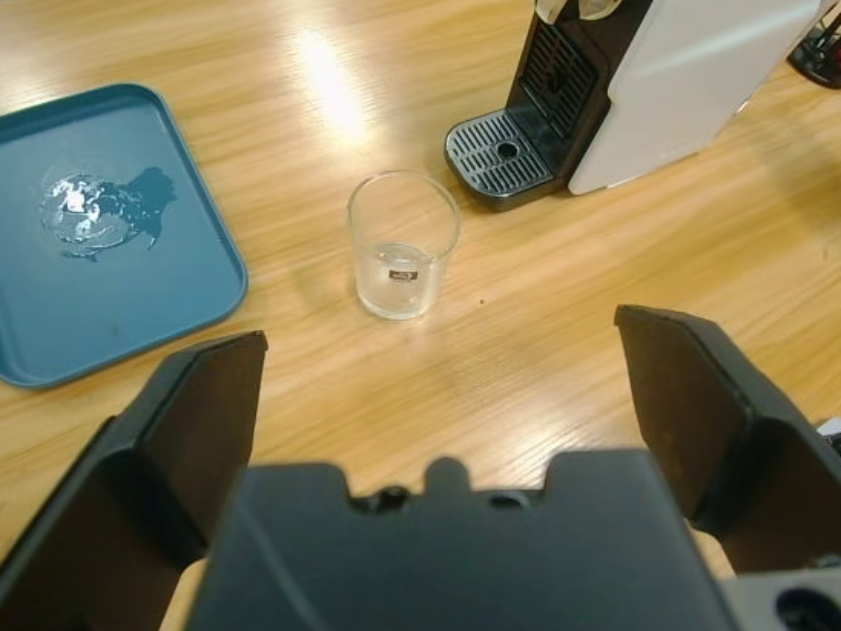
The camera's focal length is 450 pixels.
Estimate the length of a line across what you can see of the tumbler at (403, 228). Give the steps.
Real size ≈ 10.2 cm
Edge pixels: (403, 171), (403, 320)
Size in pixels = 320 - 171 = 149 px
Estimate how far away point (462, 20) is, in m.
0.471
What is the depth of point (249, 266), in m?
0.346
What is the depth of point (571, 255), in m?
0.390
